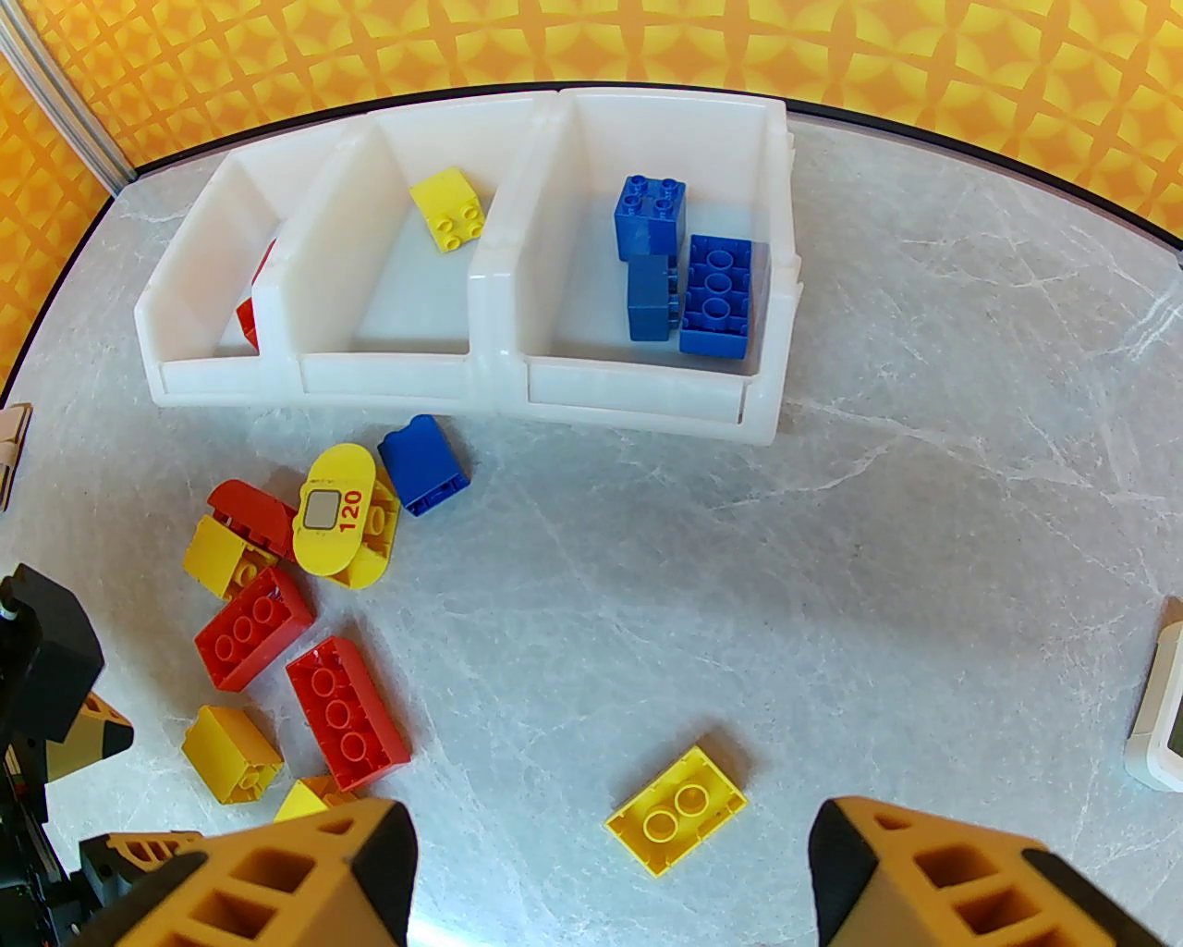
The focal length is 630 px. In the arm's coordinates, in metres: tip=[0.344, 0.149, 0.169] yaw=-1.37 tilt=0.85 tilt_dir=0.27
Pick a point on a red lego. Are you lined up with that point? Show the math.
Red lego: at (351, 725)
Spot straight below the gripper: (635, 767)
Gap right in the picture: about -0.121 m
Gap up in the picture: about 0.012 m
Picture right, in the arm's axes = (cos(yaw), sin(yaw)) = (cos(-1.37), sin(-1.37)) = (0.199, -0.980)
Picture up, in the arm's axes = (-sin(yaw), cos(yaw)) = (0.980, 0.199)
Move = gap right * picture right + gap up * picture up = -0.121 * (0.199, -0.980) + 0.012 * (0.980, 0.199) = (-0.012, 0.121) m
New position = tip + move = (0.344, 0.149) + (-0.012, 0.121) = (0.332, 0.270) m
Length of the move = sqrt((-0.012)^2 + 0.121^2) = 0.122 m
Lined up (within 0.02 m)? 0.122 >= 0.02, so no
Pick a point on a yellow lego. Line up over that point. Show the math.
Yellow lego: at (691, 797)
Spot straight below the gripper: (635, 767)
Gap right in the picture: about 0.022 m
Gap up in the picture: about -0.013 m
Picture right, in the arm's axes = (cos(yaw), sin(yaw)) = (cos(-1.37), sin(-1.37)) = (0.199, -0.980)
Picture up, in the arm's axes = (-sin(yaw), cos(yaw)) = (0.980, 0.199)
Move = gap right * picture right + gap up * picture up = 0.022 * (0.199, -0.980) + (-0.013) * (0.980, 0.199) = (-0.008, -0.024) m
New position = tip + move = (0.344, 0.149) + (-0.008, -0.024) = (0.336, 0.125) m
Length of the move = sqrt((-0.008)^2 + (-0.024)^2) = 0.025 m
Lined up already (within 0.02 m)? 0.025 >= 0.02, so no
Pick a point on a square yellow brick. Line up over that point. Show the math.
Square yellow brick: at (227, 751)
Spot straight below the gripper: (635, 767)
Gap right in the picture: about -0.187 m
Gap up in the picture: about -0.008 m (measured in the arm's xy plane; from this camera angle, the point appears above the landing spot)
Picture right, in the arm's axes = (cos(yaw), sin(yaw)) = (cos(-1.37), sin(-1.37)) = (0.199, -0.980)
Picture up, in the arm's axes = (-sin(yaw), cos(yaw)) = (0.980, 0.199)
Move = gap right * picture right + gap up * picture up = -0.187 * (0.199, -0.980) + (-0.008) * (0.980, 0.199) = (-0.045, 0.182) m
New position = tip + move = (0.344, 0.149) + (-0.045, 0.182) = (0.299, 0.331) m
Length of the move = sqrt((-0.045)^2 + 0.182^2) = 0.187 m
Lined up already (within 0.02 m)? 0.187 >= 0.02, so no
